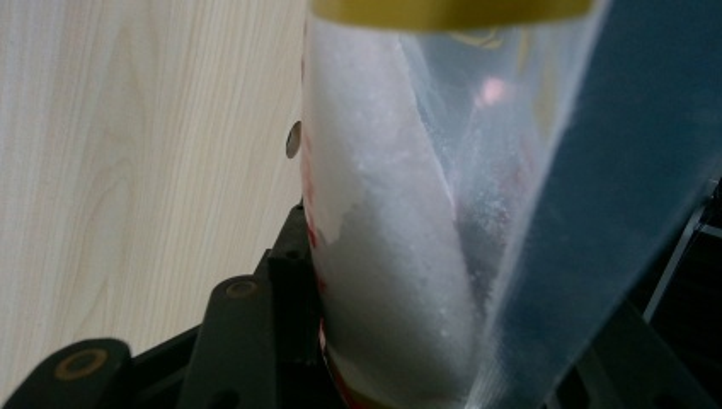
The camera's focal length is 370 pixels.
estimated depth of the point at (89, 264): 8.9 inches
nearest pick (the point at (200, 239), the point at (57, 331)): the point at (57, 331)
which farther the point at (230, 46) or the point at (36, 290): the point at (230, 46)
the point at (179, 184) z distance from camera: 11.2 inches
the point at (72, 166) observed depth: 7.7 inches
